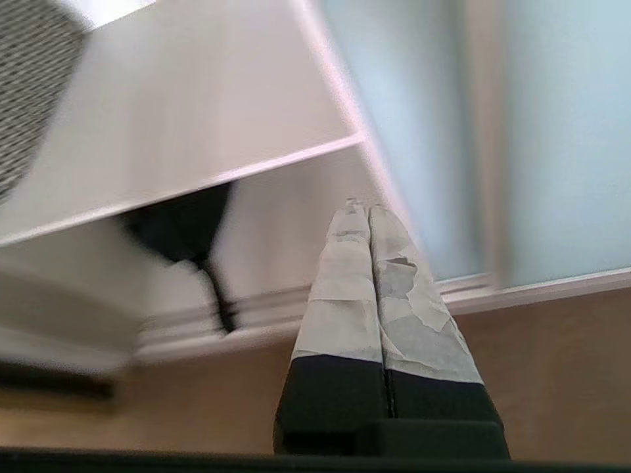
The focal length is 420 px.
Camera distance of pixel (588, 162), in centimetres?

47.8 cm

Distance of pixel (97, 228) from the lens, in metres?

1.043 m

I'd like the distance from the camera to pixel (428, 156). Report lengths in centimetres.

51.1 cm

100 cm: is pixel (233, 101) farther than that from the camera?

nope

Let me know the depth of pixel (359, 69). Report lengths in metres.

0.391 m

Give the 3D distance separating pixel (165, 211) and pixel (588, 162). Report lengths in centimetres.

90.3 cm

